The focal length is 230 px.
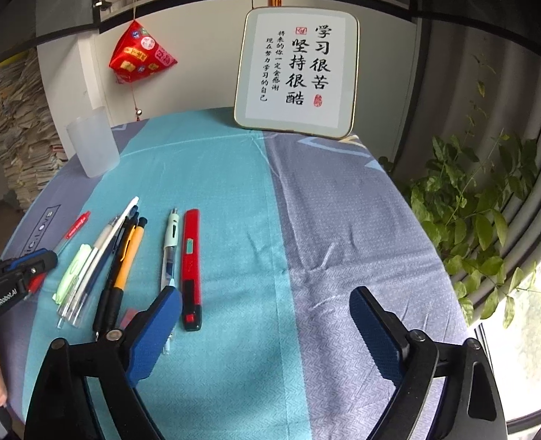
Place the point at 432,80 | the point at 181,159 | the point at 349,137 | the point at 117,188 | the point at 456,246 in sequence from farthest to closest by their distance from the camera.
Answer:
the point at 432,80, the point at 456,246, the point at 349,137, the point at 181,159, the point at 117,188

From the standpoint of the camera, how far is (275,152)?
11.48 inches

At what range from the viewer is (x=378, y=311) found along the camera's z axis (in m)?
0.082

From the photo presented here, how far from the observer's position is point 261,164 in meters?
0.270

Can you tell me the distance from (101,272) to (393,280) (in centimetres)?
24.9

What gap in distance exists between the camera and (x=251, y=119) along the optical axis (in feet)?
1.117

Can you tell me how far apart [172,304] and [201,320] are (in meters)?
0.043

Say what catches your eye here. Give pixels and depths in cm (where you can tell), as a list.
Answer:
- red utility knife (191, 264): 16.1 cm
- potted plant (480, 202)
- red pen (77, 225): 19.1 cm
- framed calligraphy board (299, 72): 29.7 cm

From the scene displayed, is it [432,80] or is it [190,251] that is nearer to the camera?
[190,251]

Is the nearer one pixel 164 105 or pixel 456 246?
pixel 456 246

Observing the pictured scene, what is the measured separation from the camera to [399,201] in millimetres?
223

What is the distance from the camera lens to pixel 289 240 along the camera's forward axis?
18.7 cm

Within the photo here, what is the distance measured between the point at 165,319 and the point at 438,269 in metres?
0.212

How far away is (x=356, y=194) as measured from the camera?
0.231 m

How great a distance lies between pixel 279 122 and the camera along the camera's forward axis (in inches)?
13.09

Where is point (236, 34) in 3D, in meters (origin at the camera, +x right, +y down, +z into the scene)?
(-0.092, -0.517, 0.468)

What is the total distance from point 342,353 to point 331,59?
373 mm

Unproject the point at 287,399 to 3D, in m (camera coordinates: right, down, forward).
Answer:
(0.010, 0.104, 0.101)
